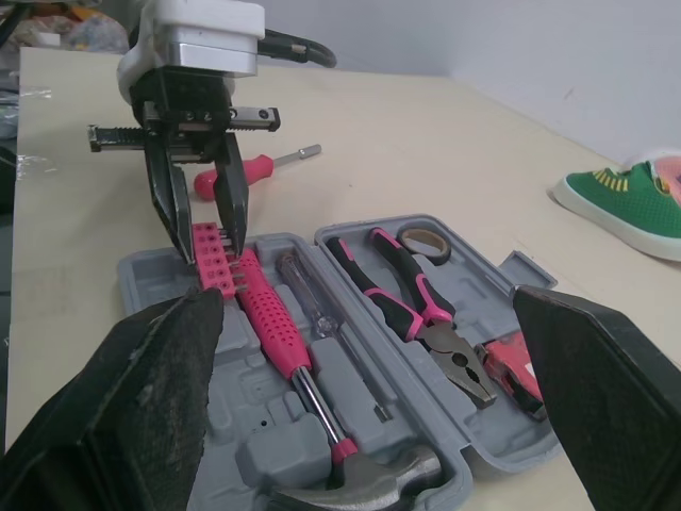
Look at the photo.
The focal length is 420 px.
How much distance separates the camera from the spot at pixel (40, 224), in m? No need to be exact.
0.28 metres.
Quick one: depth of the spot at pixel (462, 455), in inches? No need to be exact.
7 inches.
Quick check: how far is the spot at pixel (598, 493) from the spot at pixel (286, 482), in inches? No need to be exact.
5 inches.
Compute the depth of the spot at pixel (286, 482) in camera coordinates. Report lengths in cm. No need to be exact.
16 centimetres.
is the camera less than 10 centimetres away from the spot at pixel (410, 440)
Nope.
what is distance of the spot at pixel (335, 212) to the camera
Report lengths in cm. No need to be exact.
36 centimetres.
